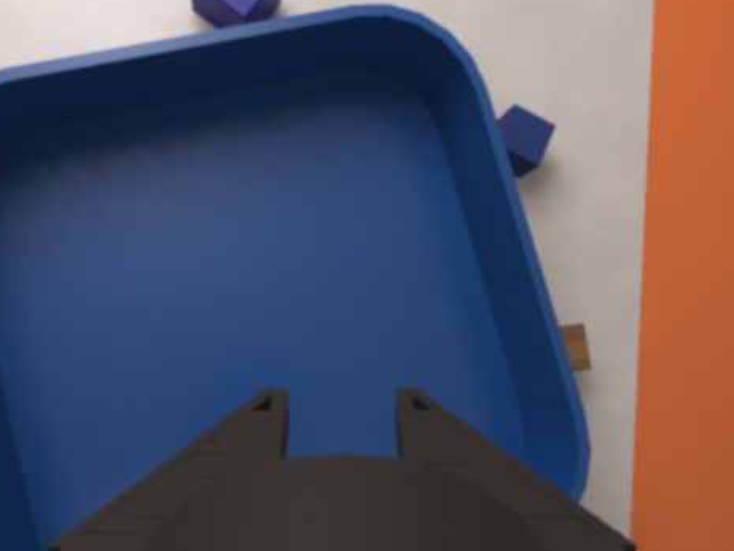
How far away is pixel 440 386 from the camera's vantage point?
42.5cm

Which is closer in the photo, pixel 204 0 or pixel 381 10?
pixel 381 10

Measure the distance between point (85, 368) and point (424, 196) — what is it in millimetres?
233

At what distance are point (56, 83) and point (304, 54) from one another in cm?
14.0

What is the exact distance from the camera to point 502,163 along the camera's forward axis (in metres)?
0.377

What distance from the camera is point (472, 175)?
0.414 meters

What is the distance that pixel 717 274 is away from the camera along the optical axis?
478mm

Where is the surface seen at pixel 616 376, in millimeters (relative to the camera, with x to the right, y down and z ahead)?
(165, 67, 453)

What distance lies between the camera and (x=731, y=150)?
493 mm

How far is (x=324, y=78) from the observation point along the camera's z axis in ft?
1.433

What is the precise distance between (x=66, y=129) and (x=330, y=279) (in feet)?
0.603

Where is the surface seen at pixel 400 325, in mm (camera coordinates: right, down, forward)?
(21, 32, 425)

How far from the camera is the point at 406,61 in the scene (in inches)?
16.48

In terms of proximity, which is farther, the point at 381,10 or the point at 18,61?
the point at 18,61

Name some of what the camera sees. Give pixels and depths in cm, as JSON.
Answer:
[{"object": "bin", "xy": [223, 261], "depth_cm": 40.9}, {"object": "block", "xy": [524, 139], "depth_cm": 42.8}]

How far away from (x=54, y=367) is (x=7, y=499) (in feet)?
0.248

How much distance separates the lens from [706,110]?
1.619 ft
